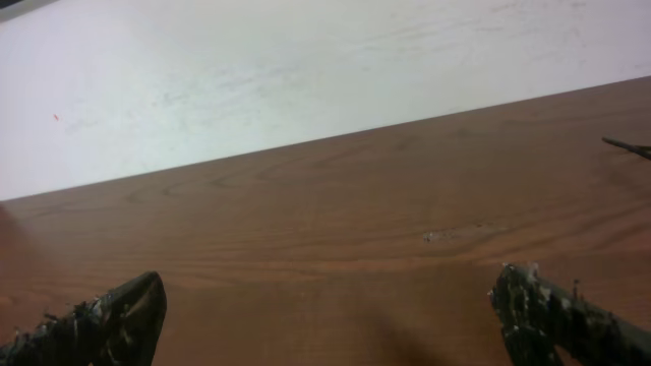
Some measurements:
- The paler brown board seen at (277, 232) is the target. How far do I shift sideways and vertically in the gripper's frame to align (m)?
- left: 0.059 meters / down: 0.161 meters
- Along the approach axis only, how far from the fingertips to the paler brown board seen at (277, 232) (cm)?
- around 28.2 centimeters
